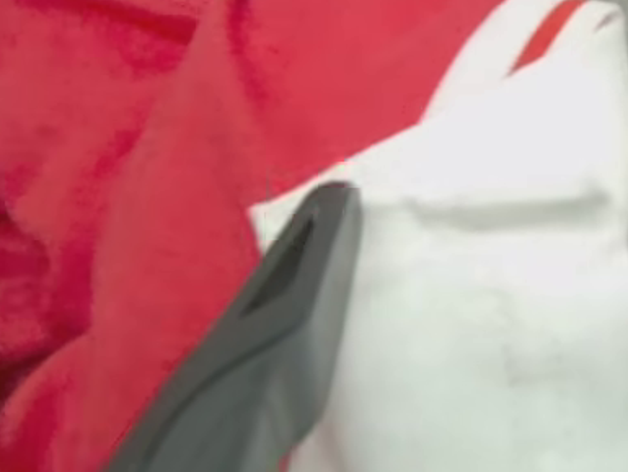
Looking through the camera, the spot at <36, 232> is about 5.8 inches away.
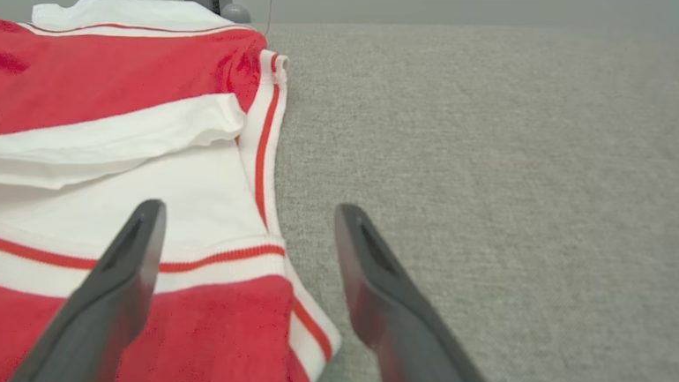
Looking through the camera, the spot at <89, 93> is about 7.7 inches away.
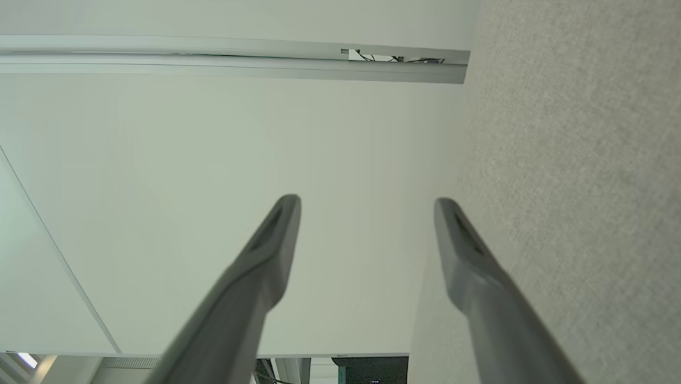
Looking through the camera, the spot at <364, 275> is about 39.0 inches away.
